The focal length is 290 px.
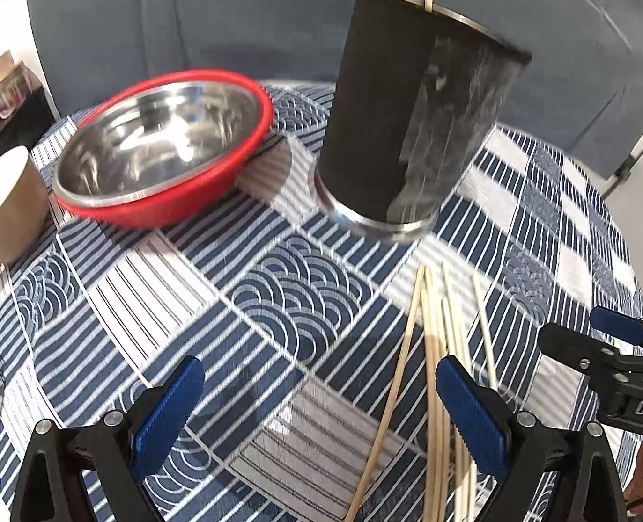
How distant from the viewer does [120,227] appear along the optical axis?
0.186 meters

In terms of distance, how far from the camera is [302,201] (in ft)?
0.728

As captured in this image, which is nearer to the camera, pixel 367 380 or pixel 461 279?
pixel 367 380

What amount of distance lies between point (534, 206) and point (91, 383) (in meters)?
0.476

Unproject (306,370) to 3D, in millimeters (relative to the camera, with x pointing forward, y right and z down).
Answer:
(160, -8, 64)

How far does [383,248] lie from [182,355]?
158 millimetres

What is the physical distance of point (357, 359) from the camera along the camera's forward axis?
0.551 ft

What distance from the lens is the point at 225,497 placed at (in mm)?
113

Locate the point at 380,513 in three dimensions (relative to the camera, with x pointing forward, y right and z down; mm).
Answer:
(119, 36, 149)

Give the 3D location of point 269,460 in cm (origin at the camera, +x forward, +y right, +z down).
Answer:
(13.0, -2.9, 11.0)

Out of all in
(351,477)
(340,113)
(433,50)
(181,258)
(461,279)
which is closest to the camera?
(433,50)

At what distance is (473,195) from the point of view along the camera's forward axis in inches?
10.51

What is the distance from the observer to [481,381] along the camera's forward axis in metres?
0.170

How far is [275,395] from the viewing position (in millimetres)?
150

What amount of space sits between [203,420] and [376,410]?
0.334ft

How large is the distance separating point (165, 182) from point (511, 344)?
0.265 m

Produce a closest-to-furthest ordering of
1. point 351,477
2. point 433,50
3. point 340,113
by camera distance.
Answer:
point 433,50 → point 351,477 → point 340,113

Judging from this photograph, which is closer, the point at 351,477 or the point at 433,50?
the point at 433,50

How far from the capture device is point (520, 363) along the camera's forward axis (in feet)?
0.594

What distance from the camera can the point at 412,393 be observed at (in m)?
0.161

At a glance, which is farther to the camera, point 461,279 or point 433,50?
point 461,279

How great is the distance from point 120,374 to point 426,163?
22.4 cm

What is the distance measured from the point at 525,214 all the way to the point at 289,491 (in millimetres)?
354
